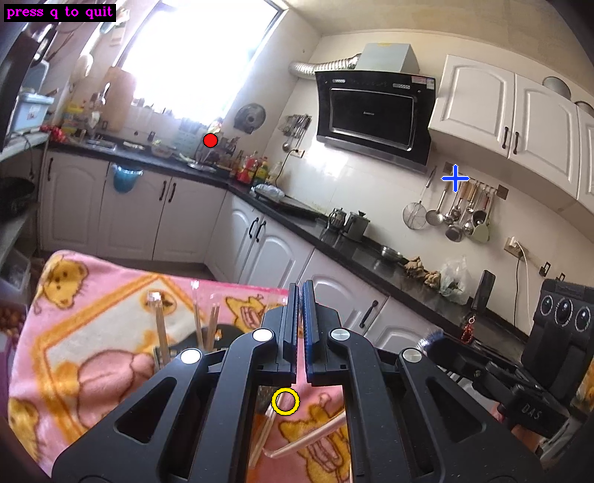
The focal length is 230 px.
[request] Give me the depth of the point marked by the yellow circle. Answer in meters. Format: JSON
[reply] {"answer_m": 0.3}
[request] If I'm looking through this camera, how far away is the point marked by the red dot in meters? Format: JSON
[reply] {"answer_m": 1.7}
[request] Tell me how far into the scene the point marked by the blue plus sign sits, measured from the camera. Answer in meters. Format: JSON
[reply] {"answer_m": 1.1}
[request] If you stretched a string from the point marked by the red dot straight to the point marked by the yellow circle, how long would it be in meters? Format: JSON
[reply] {"answer_m": 1.9}
